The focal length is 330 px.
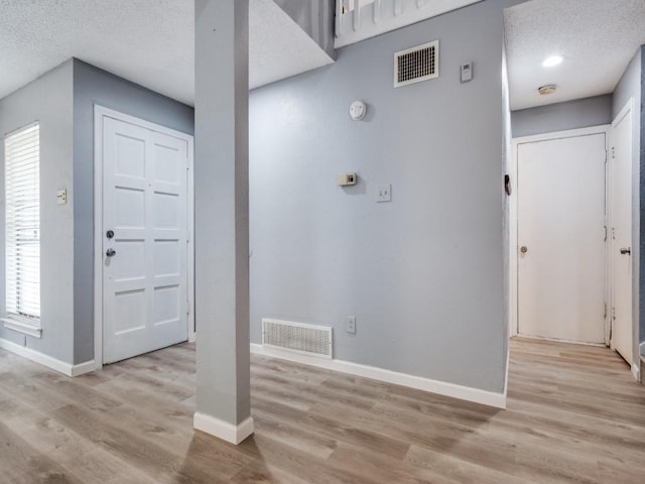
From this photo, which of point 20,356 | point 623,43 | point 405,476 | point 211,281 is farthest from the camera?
point 20,356

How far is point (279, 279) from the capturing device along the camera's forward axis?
2988mm

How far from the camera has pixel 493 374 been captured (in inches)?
83.0

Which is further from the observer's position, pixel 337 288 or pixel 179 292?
pixel 179 292

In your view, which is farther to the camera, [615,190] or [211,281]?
[615,190]

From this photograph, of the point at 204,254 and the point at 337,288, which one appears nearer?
the point at 204,254

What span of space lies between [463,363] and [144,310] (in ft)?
9.08

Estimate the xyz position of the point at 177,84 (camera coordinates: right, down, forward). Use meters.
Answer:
(-1.33, -1.45, 3.09)

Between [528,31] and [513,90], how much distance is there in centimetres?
106

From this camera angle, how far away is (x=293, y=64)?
274cm

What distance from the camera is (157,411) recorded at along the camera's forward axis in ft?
6.70

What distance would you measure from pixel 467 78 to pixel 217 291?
6.71 feet

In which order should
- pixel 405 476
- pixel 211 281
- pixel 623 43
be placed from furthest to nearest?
pixel 623 43
pixel 211 281
pixel 405 476

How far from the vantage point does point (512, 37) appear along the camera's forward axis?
2.36 metres

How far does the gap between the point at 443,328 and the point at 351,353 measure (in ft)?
2.50

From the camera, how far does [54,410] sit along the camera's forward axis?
6.80ft

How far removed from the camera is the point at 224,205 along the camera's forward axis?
176 cm

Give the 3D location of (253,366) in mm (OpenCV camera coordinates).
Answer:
(-573, 1033, 2777)

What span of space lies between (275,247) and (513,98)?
9.40 ft

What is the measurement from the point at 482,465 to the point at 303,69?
115 inches

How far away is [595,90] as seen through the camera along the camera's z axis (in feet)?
10.7

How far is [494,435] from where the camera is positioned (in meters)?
1.79

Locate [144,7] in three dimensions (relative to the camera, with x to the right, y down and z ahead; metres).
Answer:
(-1.11, -1.47, 2.10)
